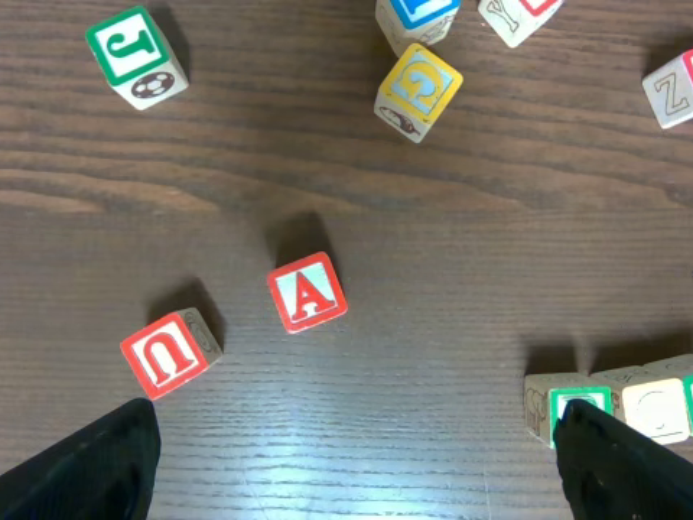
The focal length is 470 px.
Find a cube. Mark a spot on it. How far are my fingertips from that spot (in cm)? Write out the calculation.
Where the fingertips would meet: at (349, 426), depth ≈ 9.5 cm
Cube: at (309, 291), depth ≈ 21.3 cm
Ahead = object depth - fingertip depth = 21.3 - 9.5 = 11.8 cm
Right of the fingertips ≈ -1.9 cm
Down from the fingertips ≈ -2.0 cm
Straight-line distance = sqrt(ahead^2 + right^2 + down^2) = sqrt(11.8^2 + (-1.9)^2 + (-2.0)^2) = 12.1 cm
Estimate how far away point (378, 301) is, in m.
0.25
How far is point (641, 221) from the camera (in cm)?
25.3
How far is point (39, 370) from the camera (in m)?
0.24
